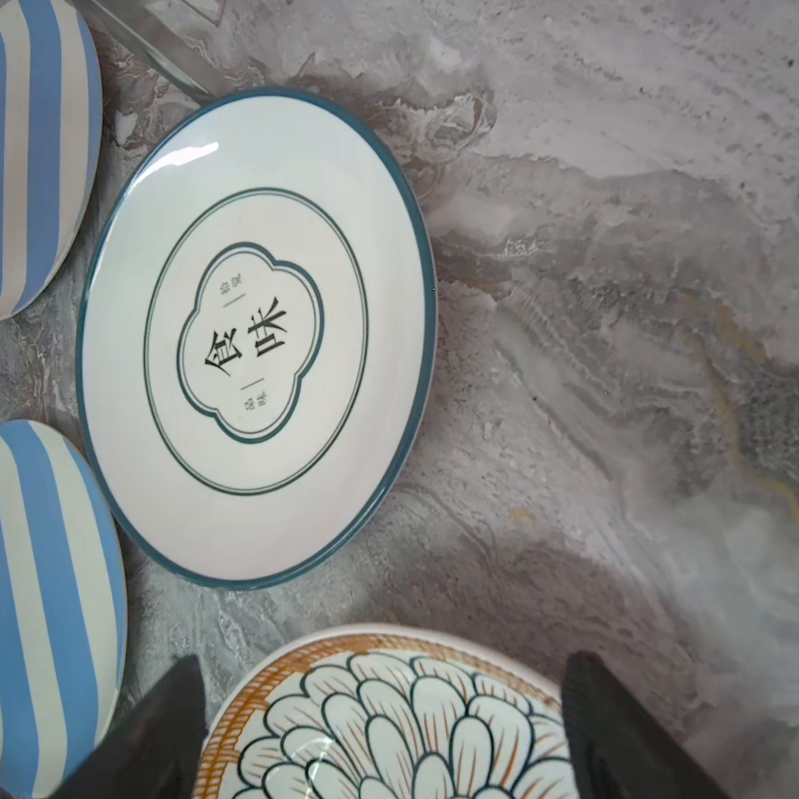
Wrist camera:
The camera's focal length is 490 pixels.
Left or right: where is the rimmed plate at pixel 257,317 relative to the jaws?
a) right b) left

b

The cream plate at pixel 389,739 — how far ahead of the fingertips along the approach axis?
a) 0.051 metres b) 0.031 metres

a

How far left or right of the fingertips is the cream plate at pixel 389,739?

right by 0.005 metres

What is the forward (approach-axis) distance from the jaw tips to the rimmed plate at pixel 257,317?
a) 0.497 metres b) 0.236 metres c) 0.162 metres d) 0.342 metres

c

